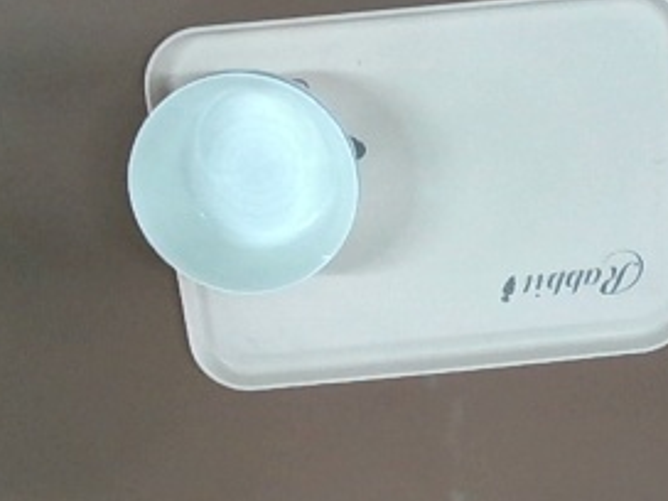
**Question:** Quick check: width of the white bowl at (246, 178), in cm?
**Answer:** 12.1 cm.

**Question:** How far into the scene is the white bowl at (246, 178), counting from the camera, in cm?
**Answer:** 53.7 cm.

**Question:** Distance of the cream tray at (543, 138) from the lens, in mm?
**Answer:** 553 mm.

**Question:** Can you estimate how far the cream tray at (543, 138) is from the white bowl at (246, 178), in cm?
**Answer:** 17.1 cm.

